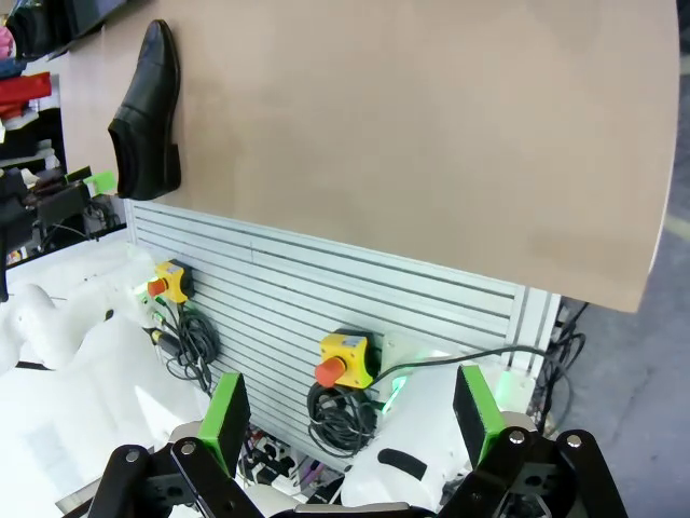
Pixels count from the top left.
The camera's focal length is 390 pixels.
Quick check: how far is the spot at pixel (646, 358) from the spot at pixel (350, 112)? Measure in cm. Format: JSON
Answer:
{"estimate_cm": 132}
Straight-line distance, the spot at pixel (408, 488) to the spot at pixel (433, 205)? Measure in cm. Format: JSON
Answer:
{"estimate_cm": 30}
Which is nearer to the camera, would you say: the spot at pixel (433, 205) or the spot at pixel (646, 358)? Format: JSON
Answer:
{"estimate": "spot at pixel (433, 205)"}
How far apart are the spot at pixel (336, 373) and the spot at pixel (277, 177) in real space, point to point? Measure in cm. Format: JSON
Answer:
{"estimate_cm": 31}
